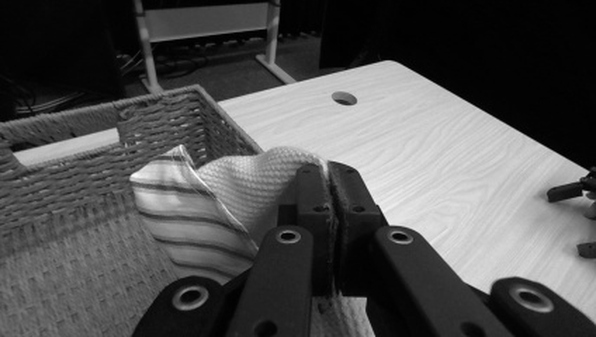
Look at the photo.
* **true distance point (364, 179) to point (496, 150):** 27.7 cm
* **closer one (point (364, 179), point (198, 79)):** point (364, 179)
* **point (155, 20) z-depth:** 148.6 cm
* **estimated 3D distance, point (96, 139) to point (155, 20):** 134.5 cm
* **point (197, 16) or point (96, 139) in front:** point (96, 139)
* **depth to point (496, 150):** 52.9 cm
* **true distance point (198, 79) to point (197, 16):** 35.5 cm
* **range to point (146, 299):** 27.0 cm
